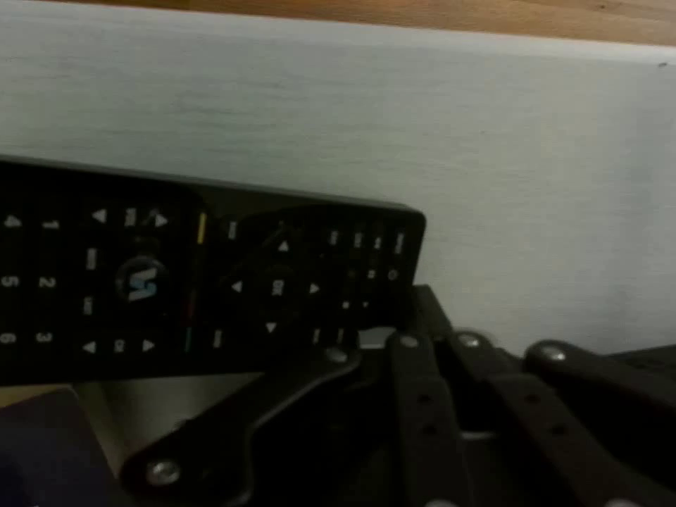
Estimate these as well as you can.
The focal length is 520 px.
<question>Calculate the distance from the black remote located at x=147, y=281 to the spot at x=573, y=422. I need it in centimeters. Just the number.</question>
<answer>11.0</answer>
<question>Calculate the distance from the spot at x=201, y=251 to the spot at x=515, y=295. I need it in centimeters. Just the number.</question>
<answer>12.4</answer>
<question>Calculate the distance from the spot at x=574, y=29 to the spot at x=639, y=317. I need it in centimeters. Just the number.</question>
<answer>79.7</answer>
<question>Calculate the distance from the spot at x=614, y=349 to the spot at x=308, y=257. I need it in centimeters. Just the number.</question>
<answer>14.4</answer>
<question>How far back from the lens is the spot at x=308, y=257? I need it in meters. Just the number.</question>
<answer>0.158</answer>
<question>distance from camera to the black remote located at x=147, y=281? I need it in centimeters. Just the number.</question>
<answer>14.4</answer>
